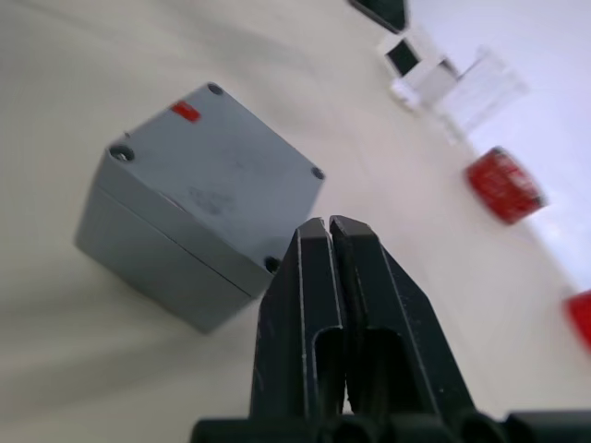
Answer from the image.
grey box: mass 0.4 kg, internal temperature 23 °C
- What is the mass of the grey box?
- The grey box has a mass of 0.4 kg.
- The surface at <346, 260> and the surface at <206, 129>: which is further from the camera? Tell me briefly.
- The surface at <206, 129>, by depth.
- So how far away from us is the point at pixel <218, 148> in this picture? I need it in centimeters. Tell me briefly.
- 13.4 cm from the camera.
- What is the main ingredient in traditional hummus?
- Chickpeas
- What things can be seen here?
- There is a grey box, a black gripper, a couple of red objects, and some white and black items on a pale surface.
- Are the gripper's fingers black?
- Yes, they are black.
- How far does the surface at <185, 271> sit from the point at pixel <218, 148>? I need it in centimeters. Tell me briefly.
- ~4.6 cm
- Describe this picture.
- A black gripper points at a pale surface holding a grey box with round holes in its corners, with blurry red, white and black objects in the background.
